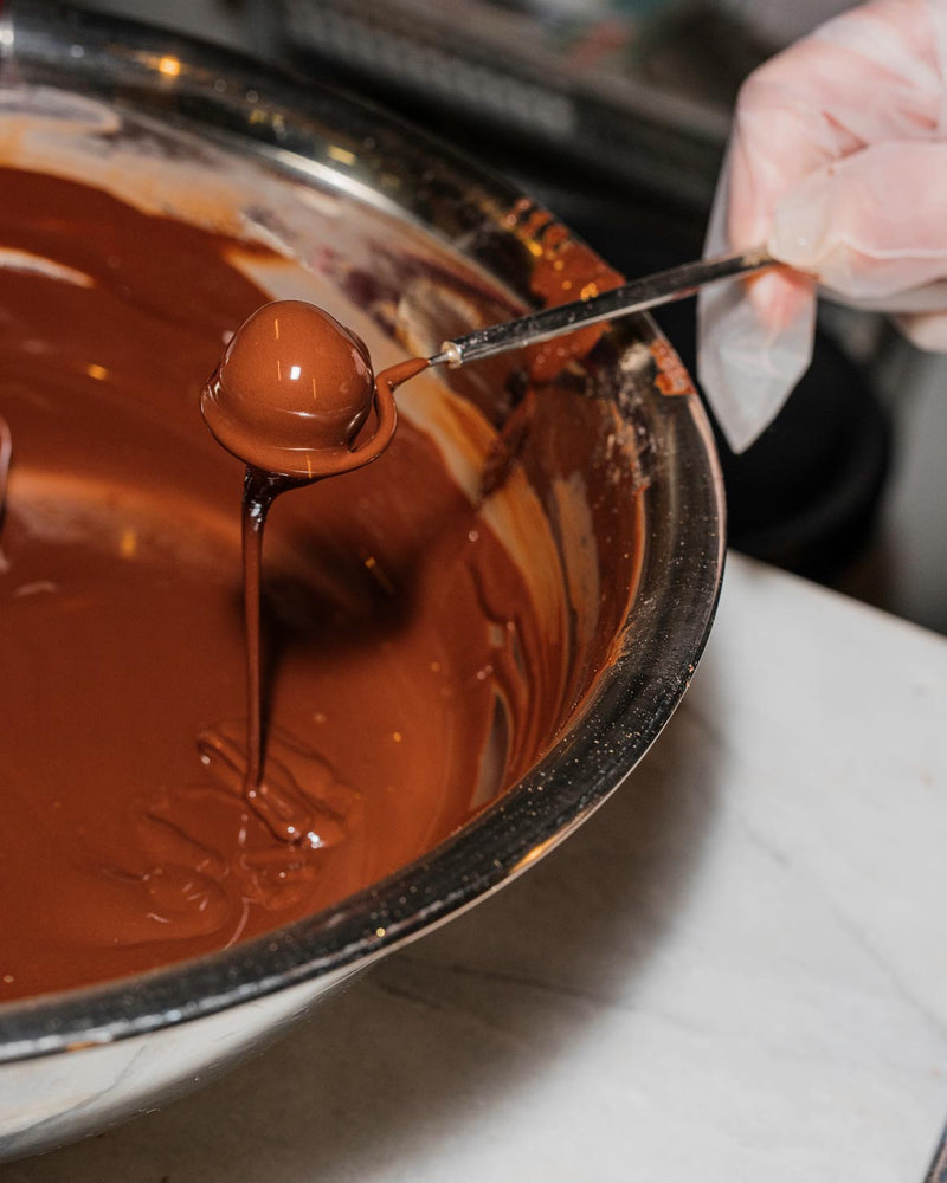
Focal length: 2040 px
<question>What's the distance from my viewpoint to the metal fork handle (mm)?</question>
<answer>approximately 372 millimeters</answer>
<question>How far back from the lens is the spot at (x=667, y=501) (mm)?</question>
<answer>approximately 352 millimeters</answer>
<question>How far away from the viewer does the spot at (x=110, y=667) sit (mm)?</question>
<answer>approximately 413 millimeters</answer>
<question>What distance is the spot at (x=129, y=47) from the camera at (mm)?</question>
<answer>approximately 431 millimeters</answer>
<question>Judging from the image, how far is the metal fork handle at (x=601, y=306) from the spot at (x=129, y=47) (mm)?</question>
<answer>approximately 129 millimeters</answer>
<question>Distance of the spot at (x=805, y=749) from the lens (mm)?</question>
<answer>approximately 426 millimeters</answer>
